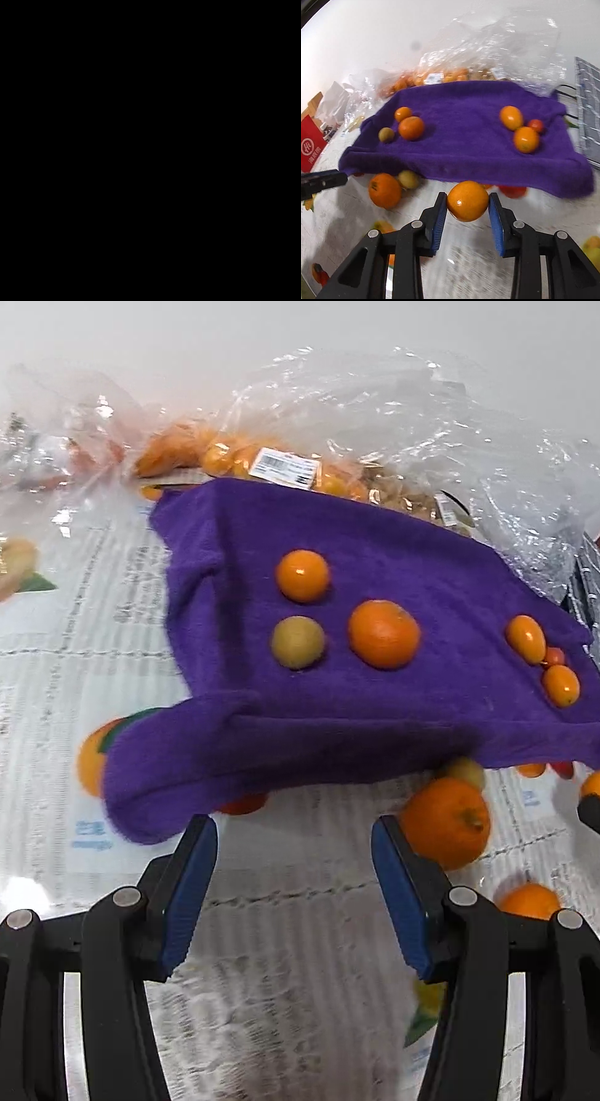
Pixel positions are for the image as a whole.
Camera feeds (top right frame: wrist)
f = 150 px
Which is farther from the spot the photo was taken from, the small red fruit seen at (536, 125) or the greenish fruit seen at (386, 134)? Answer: Between the small red fruit seen at (536, 125) and the greenish fruit seen at (386, 134), the object deeper in the scene is the greenish fruit.
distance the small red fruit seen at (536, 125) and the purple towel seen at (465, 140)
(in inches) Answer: In the real scene, the small red fruit seen at (536, 125) and the purple towel seen at (465, 140) are separated by 4.1 in, point to point.
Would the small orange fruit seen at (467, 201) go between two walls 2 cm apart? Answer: no
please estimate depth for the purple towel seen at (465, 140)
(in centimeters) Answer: The purple towel seen at (465, 140) appears at a camera distance of 20.9 cm.
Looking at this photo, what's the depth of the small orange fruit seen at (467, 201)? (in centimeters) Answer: In camera coordinates, the small orange fruit seen at (467, 201) has a depth of 10.3 cm.
